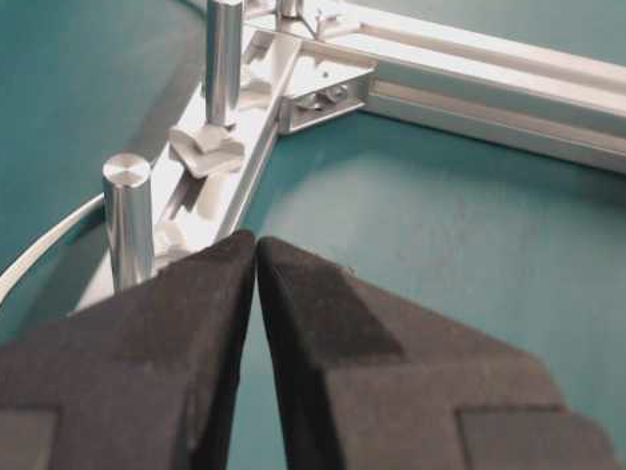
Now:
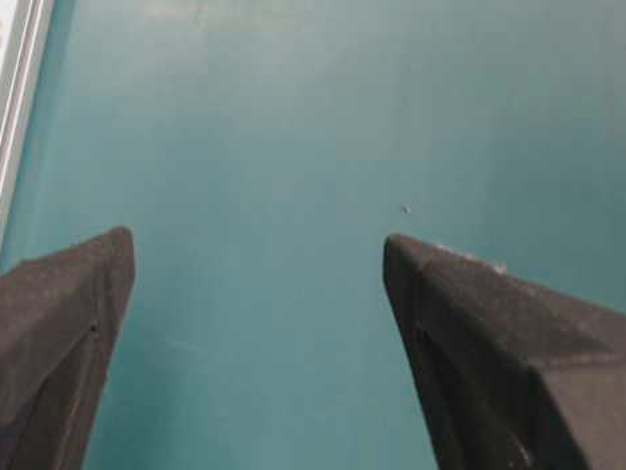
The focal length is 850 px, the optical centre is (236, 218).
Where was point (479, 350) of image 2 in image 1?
on the gripper
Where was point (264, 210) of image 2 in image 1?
out of view
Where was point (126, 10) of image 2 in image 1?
hidden
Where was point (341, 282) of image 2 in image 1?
out of view
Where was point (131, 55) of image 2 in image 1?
hidden
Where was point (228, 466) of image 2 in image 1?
out of view
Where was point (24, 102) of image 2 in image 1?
hidden
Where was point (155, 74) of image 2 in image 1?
hidden
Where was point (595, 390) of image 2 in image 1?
on the gripper
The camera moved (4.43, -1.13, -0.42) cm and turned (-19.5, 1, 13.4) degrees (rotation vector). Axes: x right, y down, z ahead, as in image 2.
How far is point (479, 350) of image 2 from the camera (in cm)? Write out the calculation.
Same point in image 1: it moves with the camera, so can't triangulate
Depth by eye ≈ 11.3 cm
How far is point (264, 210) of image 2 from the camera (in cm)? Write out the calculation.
Same point in image 1: out of view, so can't triangulate
Depth by eye ≈ 25.3 cm
